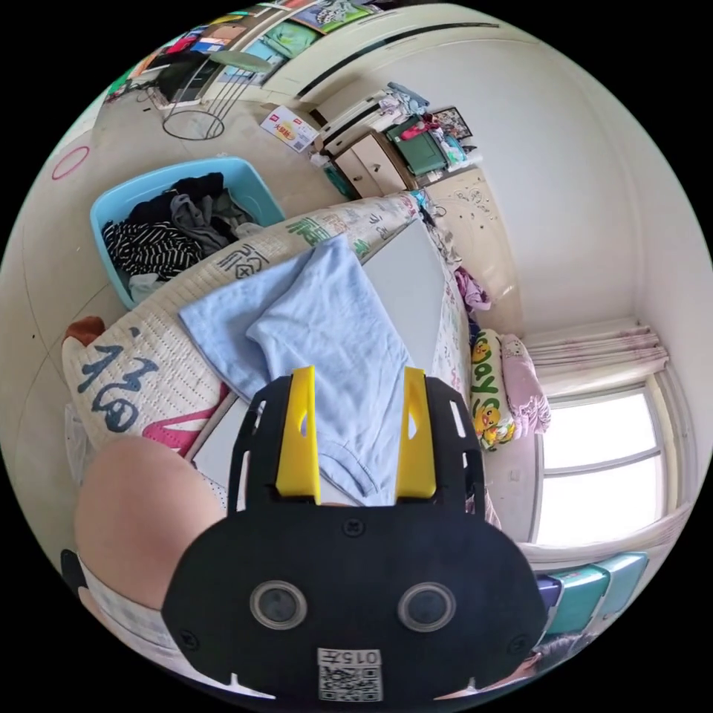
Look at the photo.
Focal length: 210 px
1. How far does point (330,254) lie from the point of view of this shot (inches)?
approx. 14.0 in
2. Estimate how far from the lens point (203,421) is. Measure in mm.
approx. 195 mm
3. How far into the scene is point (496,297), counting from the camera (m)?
approx. 1.936 m
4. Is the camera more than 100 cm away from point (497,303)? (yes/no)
yes
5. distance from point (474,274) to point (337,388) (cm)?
approx. 216.2 cm
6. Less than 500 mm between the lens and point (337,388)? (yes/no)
yes
